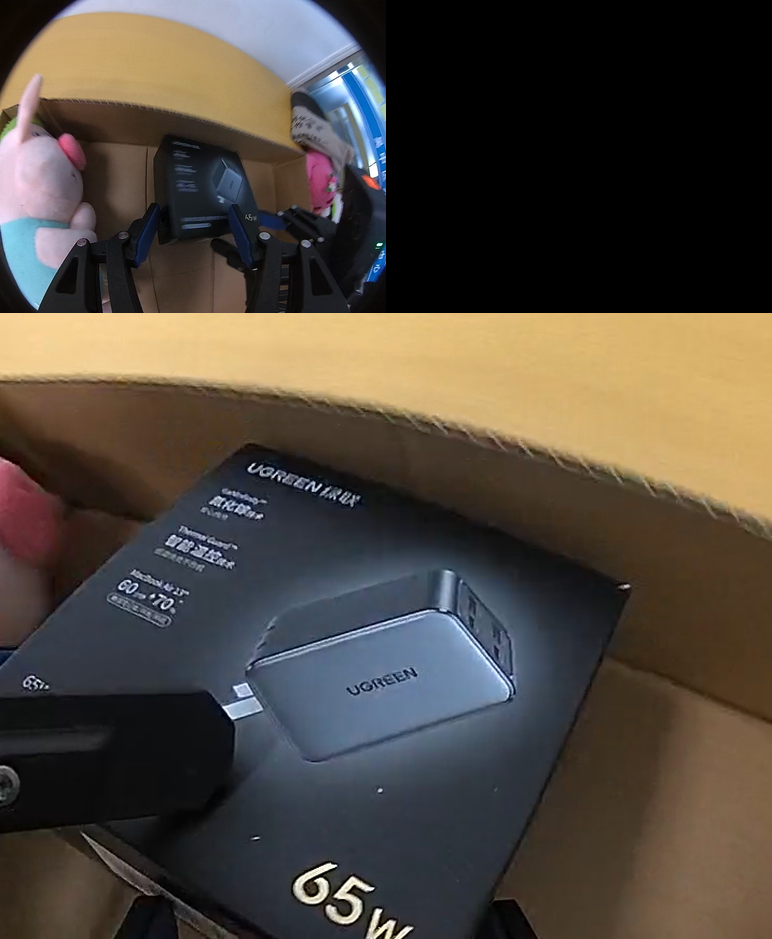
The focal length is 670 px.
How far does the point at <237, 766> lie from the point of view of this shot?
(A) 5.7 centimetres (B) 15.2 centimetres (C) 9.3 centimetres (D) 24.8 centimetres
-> C
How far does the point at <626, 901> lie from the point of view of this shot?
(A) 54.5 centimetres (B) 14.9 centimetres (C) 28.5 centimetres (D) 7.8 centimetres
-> B
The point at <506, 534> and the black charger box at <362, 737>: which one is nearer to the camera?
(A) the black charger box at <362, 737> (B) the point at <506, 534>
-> A
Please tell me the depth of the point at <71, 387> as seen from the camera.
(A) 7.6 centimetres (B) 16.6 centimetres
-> B
